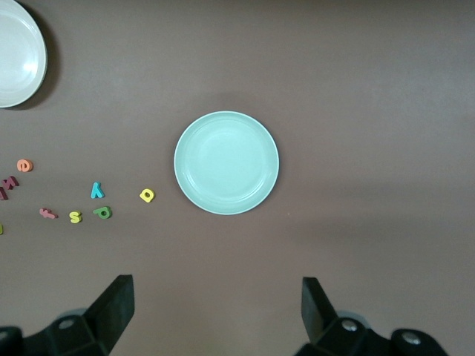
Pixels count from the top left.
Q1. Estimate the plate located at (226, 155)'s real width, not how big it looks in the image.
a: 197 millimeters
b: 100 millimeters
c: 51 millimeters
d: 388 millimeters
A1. a

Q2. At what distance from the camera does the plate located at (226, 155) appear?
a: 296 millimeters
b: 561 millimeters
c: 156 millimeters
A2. b

